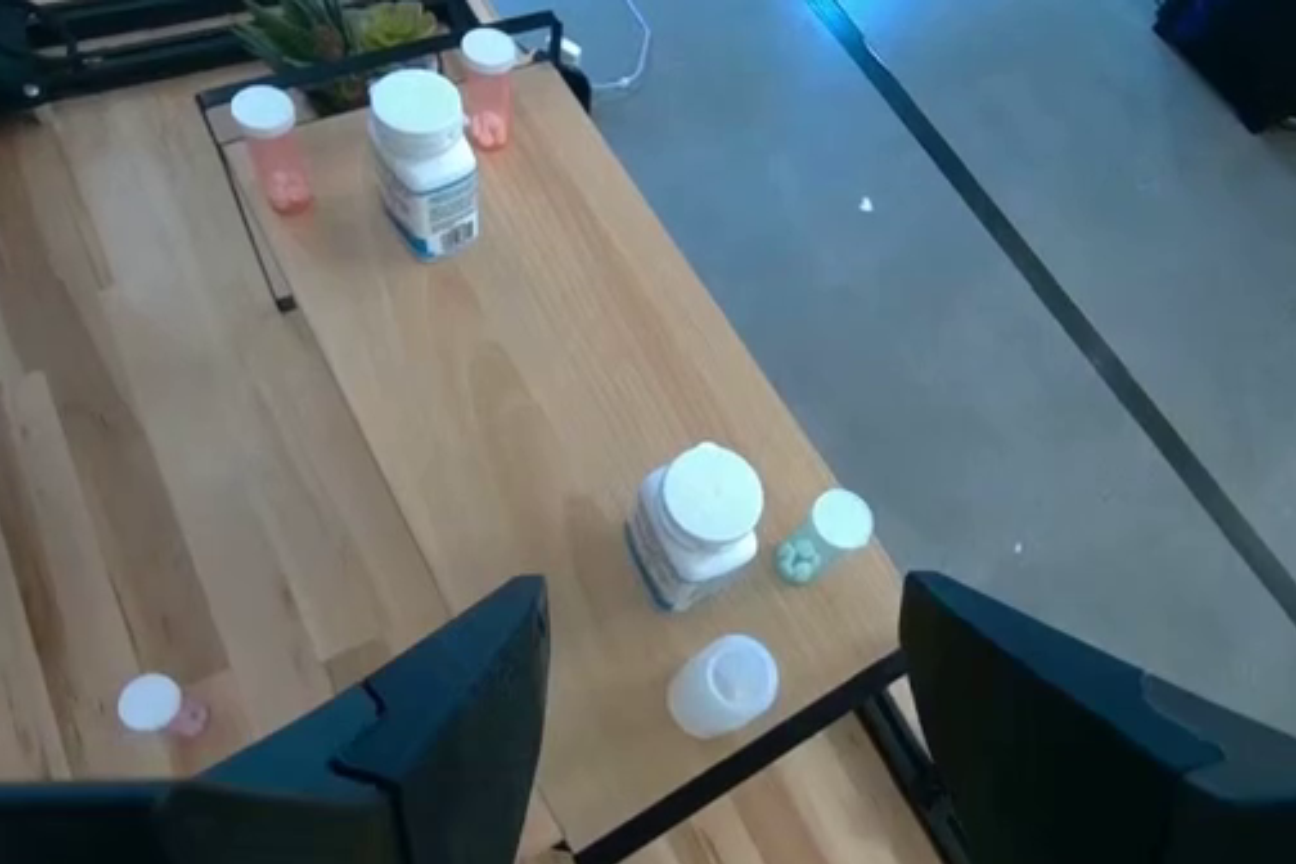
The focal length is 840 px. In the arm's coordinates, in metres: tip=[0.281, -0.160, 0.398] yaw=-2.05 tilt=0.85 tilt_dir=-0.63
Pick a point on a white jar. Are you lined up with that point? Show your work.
White jar: at (417, 117)
Where the gripper would land if lowered vertically: (577, 797)
Offset right in the image ≈ -0.090 m
Offset up in the image ≈ 0.270 m
Image right, in the arm's axes = (cos(yaw), sin(yaw)) = (cos(-2.05), sin(-2.05)) = (-0.461, -0.887)
Image up, in the arm's axes = (-sin(yaw), cos(yaw)) = (0.887, -0.461)
Move = offset right × image right + offset up × image up = -0.090 × (-0.461, -0.887) + 0.270 × (0.887, -0.461) = (0.281, -0.045) m
Target = tip + move = (0.281, -0.160) + (0.281, -0.045) = (0.562, -0.205) m
Length of the move = √(0.281² + (-0.045)²) = 0.285 m
Lined up (within 0.02 m)? 0.285 ≥ 0.02, so no
